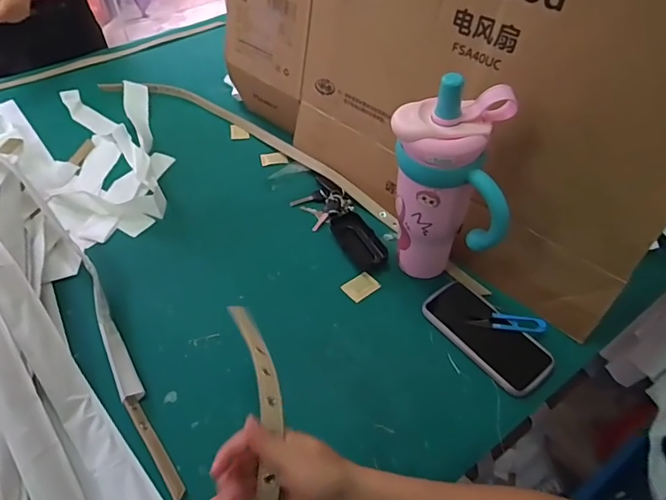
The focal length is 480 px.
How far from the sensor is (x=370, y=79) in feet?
2.442

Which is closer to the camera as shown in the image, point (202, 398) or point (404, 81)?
point (202, 398)

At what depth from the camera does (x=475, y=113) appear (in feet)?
1.724

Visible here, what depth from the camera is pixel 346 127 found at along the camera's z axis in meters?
0.808

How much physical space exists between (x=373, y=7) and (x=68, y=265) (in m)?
0.595

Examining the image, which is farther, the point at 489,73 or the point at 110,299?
the point at 110,299

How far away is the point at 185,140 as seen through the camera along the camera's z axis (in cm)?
95.8

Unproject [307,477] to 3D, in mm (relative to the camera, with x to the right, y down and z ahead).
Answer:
(-21, 185, 388)

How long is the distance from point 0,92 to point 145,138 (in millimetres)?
445

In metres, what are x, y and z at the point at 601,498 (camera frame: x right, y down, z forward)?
(0.651, 0.603, 1.164)

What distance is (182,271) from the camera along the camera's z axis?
2.400 ft

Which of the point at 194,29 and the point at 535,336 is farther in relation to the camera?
the point at 194,29

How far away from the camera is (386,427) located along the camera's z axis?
0.572 metres

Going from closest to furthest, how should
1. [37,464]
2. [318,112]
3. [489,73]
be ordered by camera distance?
[37,464], [489,73], [318,112]

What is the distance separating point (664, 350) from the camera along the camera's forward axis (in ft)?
2.964

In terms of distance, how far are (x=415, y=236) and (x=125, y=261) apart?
44.2cm

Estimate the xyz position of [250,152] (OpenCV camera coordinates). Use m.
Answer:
(-0.161, -0.188, 0.929)

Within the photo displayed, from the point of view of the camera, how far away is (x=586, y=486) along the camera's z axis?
1221 mm

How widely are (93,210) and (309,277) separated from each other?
387mm

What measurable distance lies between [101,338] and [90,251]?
18.6cm

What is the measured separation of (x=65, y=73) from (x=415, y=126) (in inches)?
39.87

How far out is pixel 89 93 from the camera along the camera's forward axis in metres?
1.083

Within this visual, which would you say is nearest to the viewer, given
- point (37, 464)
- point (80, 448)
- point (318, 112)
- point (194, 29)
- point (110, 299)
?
point (37, 464)
